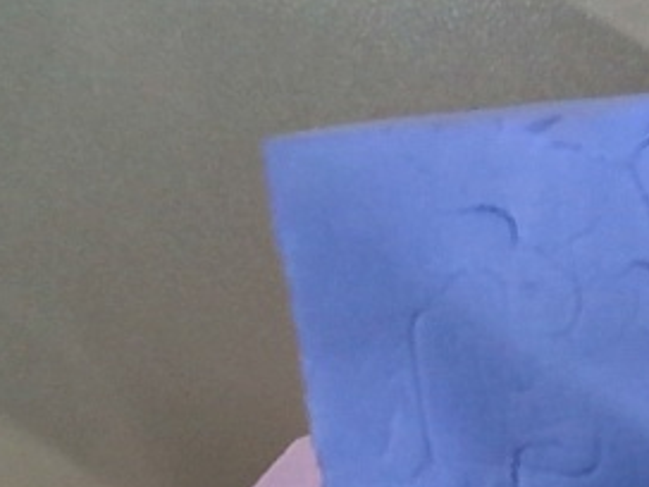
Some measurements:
Q: The point at (514, 177) is how far from the camera? Give it in cm.
A: around 11.0 cm
Q: 20 cm — is the point at (635, 125) closer than that to the camera?
A: yes
Q: Estimate depth: the point at (612, 161). Give it in cm.
A: around 10.6 cm
Q: Find the depth of the point at (514, 230). Give it in cm.
A: around 11.1 cm
